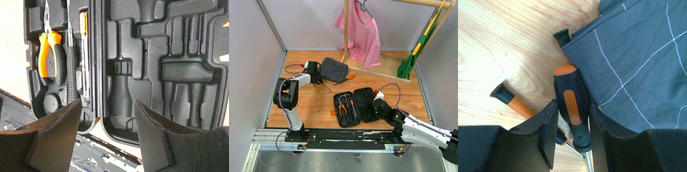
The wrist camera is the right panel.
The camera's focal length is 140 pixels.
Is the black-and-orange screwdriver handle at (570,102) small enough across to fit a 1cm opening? no
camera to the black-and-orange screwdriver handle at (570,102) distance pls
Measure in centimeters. ~13.1cm
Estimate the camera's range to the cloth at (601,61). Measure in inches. ~5.3in
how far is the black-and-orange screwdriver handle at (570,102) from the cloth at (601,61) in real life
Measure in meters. ~0.049m
